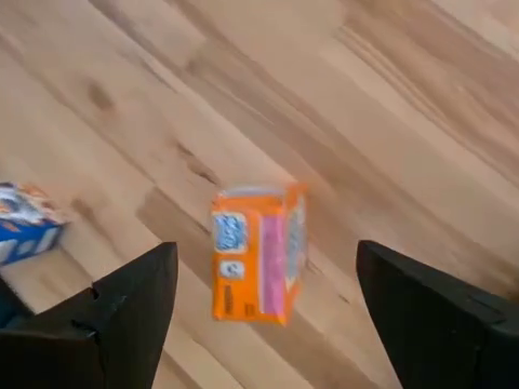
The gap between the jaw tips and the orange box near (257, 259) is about 8 cm.
